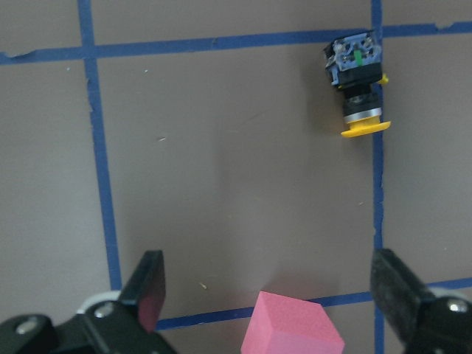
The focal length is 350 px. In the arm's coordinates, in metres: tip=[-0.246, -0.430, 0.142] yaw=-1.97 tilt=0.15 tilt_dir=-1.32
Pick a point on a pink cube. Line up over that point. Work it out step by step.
Pink cube: at (285, 324)
Where the gripper would land: (238, 201)
Offset right in the picture ≈ 0.030 m
Offset up in the picture ≈ -0.088 m
Picture right, in the arm's axes = (cos(yaw), sin(yaw)) = (cos(-1.97), sin(-1.97)) = (-0.389, -0.921)
Picture up, in the arm's axes = (-sin(yaw), cos(yaw)) = (0.921, -0.389)
Move = offset right · picture right + offset up · picture up = 0.030 · (-0.389, -0.921) + (-0.088) · (0.921, -0.389) = (-0.093, 0.007) m
Goal = tip + move = (-0.246, -0.430) + (-0.093, 0.007) = (-0.339, -0.423) m
Distance to move = √((-0.093)² + 0.007²) = 0.093 m
Already lined up (within 0.02 m)? 0.093 ≥ 0.02, so no
